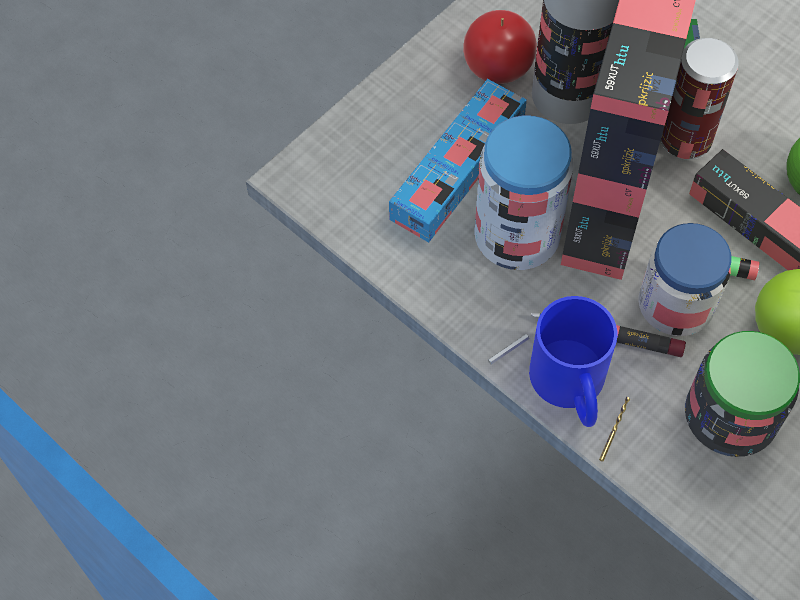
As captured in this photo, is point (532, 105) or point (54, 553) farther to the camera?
point (54, 553)

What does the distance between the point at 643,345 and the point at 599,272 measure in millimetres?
88

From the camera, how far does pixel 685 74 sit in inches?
50.36

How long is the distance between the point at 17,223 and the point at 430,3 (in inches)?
34.20

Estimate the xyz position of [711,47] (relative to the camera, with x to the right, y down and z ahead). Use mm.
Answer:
(290, -235, 1283)

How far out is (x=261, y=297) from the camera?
2.32 m

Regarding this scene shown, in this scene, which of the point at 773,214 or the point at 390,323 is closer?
the point at 773,214

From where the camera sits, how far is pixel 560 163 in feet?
3.96

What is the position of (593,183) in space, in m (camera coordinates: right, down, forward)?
(0.168, -0.101, 1.193)

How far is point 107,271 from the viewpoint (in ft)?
7.71

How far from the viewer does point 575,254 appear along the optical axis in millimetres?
1304

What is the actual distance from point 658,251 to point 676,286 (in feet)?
0.12

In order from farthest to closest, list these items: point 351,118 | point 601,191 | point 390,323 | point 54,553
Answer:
point 390,323 → point 54,553 → point 351,118 → point 601,191

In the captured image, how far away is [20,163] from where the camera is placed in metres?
2.45

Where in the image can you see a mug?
[573,343]

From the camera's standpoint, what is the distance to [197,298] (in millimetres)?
2324

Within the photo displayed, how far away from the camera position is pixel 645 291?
127.0cm

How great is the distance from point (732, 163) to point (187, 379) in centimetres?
116.6
